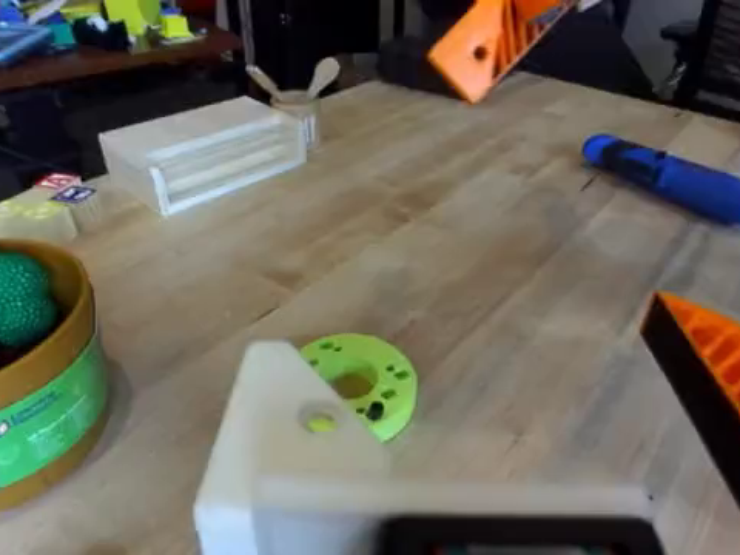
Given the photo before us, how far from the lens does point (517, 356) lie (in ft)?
1.375

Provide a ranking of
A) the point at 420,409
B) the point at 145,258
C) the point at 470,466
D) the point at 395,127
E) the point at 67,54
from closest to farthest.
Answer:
the point at 470,466
the point at 420,409
the point at 145,258
the point at 395,127
the point at 67,54

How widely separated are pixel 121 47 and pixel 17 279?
135.8 cm

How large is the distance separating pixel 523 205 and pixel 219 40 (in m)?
1.250

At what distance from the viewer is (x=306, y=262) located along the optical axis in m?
0.517

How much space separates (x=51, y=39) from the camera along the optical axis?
4.757 feet

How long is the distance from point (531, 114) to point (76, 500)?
29.49 inches

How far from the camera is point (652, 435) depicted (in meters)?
0.361

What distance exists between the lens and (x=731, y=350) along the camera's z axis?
0.135 meters

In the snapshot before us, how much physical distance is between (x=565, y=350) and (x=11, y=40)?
1509 millimetres

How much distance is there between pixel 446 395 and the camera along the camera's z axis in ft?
1.271

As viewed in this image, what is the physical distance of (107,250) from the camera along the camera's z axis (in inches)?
20.93

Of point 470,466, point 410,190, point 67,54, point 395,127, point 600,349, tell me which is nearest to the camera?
point 470,466

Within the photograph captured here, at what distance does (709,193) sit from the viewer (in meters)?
0.574

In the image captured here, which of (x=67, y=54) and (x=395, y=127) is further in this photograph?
(x=67, y=54)

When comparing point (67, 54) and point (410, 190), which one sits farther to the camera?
point (67, 54)

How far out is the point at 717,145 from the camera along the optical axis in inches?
29.68

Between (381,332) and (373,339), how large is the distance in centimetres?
3.7

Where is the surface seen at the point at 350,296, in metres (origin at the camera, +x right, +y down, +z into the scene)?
(-0.016, 0.016, 0.477)

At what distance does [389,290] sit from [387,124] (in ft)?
1.264

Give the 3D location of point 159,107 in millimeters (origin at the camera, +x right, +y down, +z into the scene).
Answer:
(-1108, -898, 3012)

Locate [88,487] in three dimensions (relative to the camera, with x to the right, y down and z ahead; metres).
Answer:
(-0.163, 0.122, 0.330)

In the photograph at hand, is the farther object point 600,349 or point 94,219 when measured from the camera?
point 94,219
